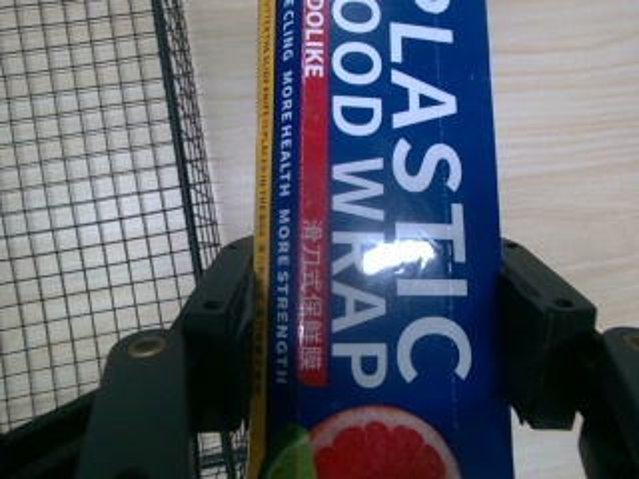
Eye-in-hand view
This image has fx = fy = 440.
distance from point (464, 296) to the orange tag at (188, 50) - no orange tag visible
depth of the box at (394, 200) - 82 millimetres
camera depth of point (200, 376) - 72 millimetres
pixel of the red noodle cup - red noodle cup not visible
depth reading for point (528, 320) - 74 millimetres
